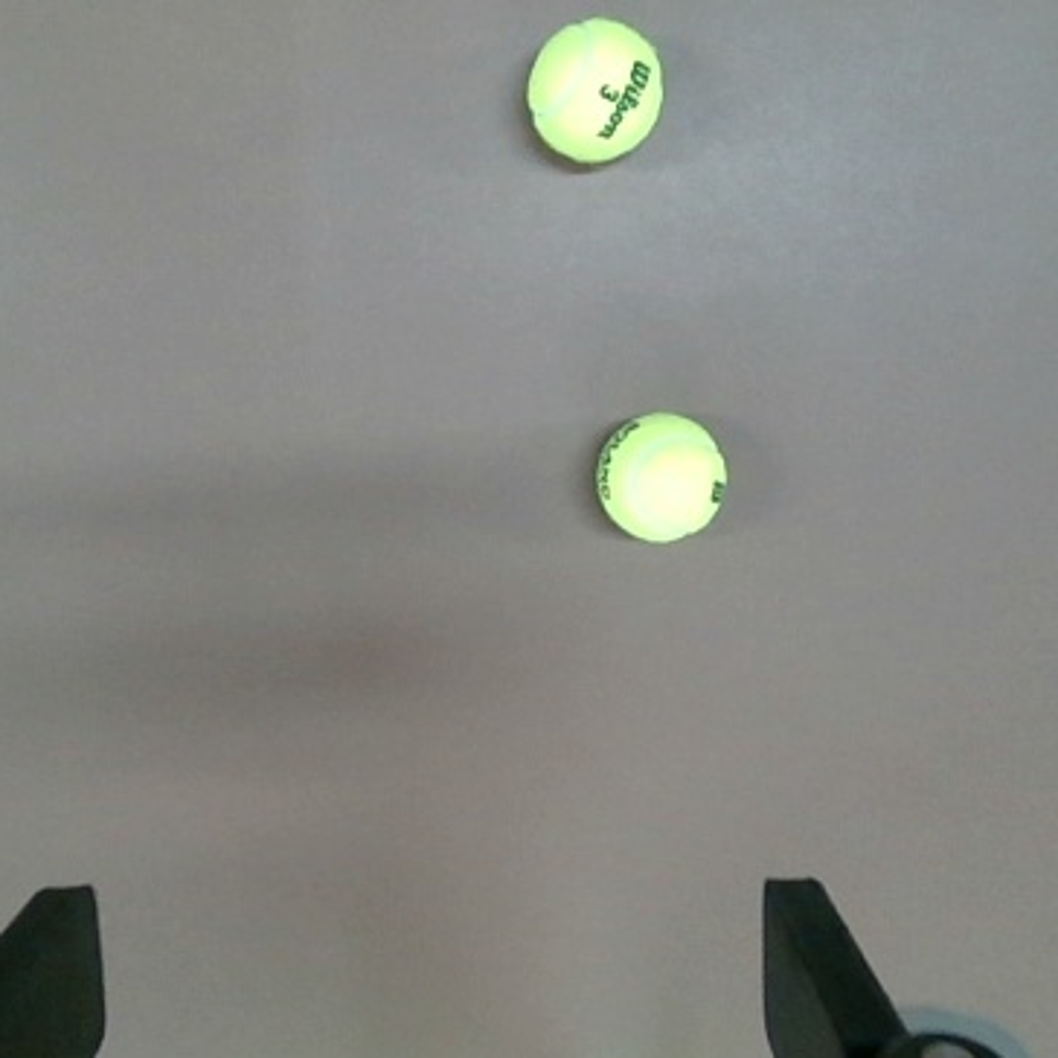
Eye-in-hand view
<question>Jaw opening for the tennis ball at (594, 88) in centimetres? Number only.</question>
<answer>6.6</answer>
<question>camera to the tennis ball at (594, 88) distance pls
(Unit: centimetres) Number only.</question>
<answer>54.2</answer>
